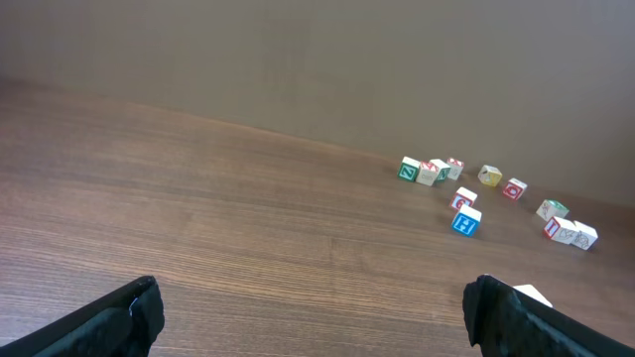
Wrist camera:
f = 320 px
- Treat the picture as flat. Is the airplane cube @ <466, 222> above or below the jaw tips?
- Above
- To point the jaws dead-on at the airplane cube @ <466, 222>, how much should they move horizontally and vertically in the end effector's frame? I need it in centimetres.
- Right 21.1 cm, down 18.5 cm
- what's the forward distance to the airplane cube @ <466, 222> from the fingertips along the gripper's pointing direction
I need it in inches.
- Approx. 12.4 in
